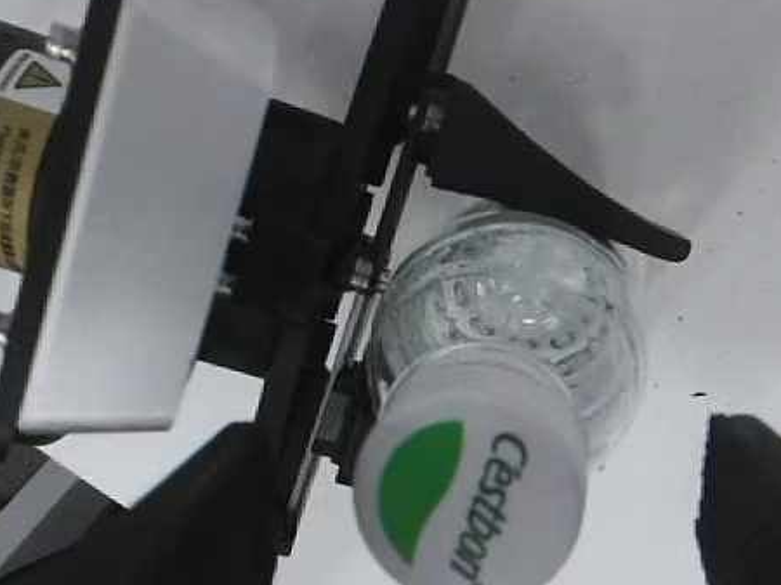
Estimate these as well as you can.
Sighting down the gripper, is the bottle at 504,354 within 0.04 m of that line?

Yes.

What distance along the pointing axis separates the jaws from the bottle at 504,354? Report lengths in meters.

0.008

